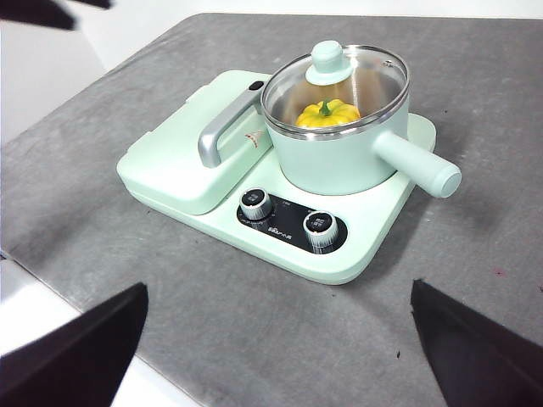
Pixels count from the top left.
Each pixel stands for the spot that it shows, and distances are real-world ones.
[request] How far from the spot at pixel (417, 99) is the spot at pixel (265, 201)?
[reply] Best guess: 0.329 m.
[request] From the viewpoint of this shot, is the spot at pixel (265, 201) under 0.83 m away?
[reply] yes
[request] Say which is more distant from the camera: the spot at pixel (417, 99) or the spot at pixel (178, 342).
[reply] It would be the spot at pixel (417, 99).
[request] Give the depth of the spot at pixel (521, 387) relative to the camera.
[reply] 0.073 m.
[request] Let me check the distance from the spot at pixel (322, 195) to the spot at pixel (521, 387).
[reply] 0.357 m or so.
[request] Find out if the spot at pixel (322, 195) is farther than 0.6 m from the camera
[reply] no
[request] Tell me how far into the scene the spot at pixel (15, 325) sits, measured from the camera.
[reply] That's 0.472 m.
[request] Find the distance between the spot at pixel (344, 130) and the camera.
[reply] It's roughly 0.359 m from the lens.
